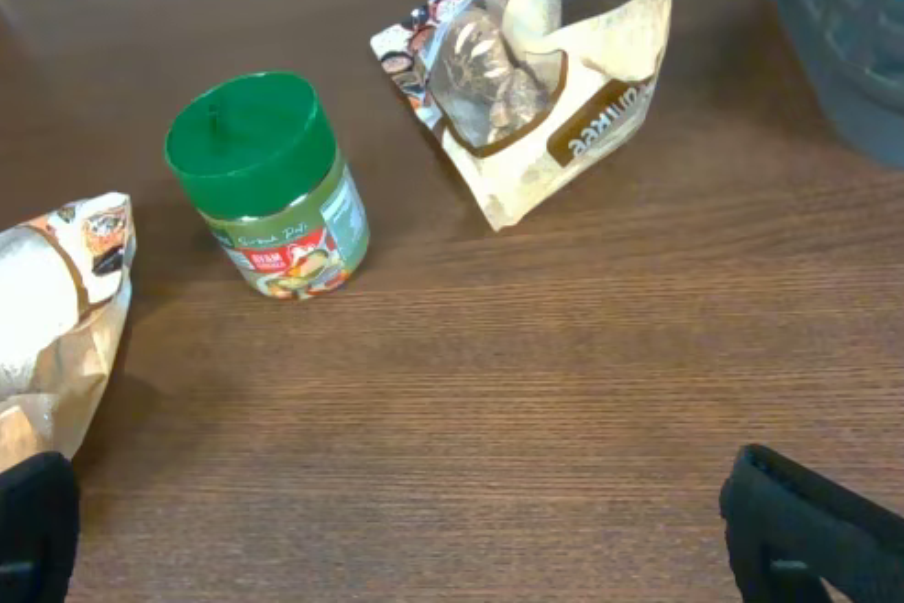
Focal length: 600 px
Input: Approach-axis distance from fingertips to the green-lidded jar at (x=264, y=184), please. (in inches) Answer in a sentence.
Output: In the pointing direction, the distance still to close between the jaws and the green-lidded jar at (x=264, y=184) is 5.8 in.
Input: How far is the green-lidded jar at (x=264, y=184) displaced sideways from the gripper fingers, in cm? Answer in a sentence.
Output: The left/right displacement of the green-lidded jar at (x=264, y=184) relative to the tool tip is 6.1 cm left.
